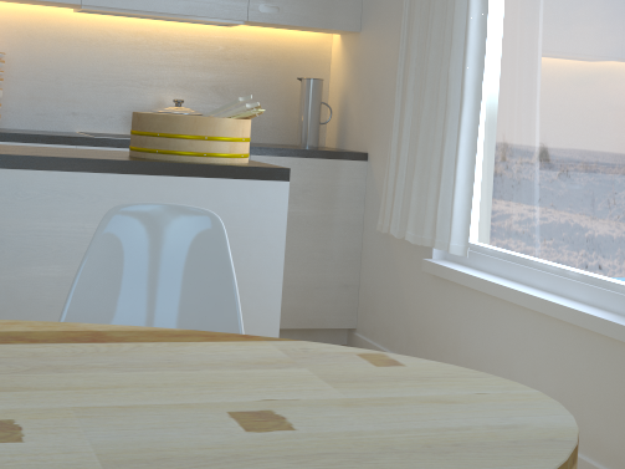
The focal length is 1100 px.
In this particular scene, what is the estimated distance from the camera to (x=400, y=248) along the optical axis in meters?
5.00

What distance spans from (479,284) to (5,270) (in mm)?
1868

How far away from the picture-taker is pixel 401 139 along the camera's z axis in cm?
474

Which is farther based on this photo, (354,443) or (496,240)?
(496,240)

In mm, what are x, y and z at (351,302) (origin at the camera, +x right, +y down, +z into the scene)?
(188, 324, 5428)

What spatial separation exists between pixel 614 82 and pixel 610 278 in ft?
2.13

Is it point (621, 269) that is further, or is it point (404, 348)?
point (404, 348)

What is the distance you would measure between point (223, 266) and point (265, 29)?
3505mm

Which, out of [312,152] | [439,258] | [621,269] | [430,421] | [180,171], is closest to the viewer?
[430,421]

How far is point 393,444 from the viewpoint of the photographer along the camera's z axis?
1371 millimetres

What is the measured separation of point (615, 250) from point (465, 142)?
2.81 feet

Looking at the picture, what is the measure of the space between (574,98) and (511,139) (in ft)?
1.48

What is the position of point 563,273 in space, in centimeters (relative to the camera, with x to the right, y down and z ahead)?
(88, 13, 392)

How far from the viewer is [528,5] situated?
13.6 feet

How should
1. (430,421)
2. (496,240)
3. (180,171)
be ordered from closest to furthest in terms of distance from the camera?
(430,421)
(180,171)
(496,240)

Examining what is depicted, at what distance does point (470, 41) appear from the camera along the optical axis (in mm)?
4264

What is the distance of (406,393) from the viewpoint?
5.32ft

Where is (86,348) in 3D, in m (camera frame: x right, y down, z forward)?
(-0.35, 0.17, 1.77)

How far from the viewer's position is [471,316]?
14.4ft

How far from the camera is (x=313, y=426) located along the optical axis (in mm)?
1428

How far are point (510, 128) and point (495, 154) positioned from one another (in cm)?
15

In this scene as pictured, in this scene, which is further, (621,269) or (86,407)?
(621,269)

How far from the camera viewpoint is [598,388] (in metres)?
3.60
